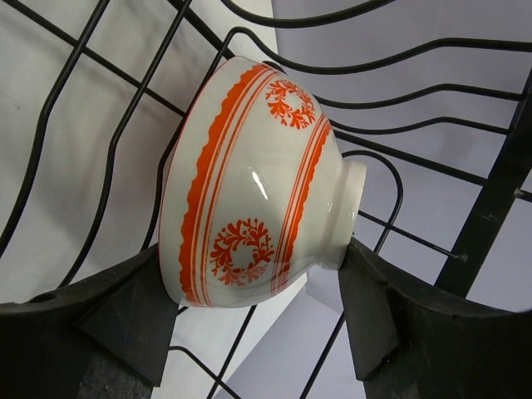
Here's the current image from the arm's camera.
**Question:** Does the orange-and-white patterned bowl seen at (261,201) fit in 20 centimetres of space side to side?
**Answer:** yep

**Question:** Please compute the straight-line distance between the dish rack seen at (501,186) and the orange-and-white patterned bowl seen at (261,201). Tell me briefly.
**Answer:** Roughly 13.5 centimetres.

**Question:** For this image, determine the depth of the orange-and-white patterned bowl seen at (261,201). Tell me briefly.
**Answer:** Looks like 9.4 centimetres.

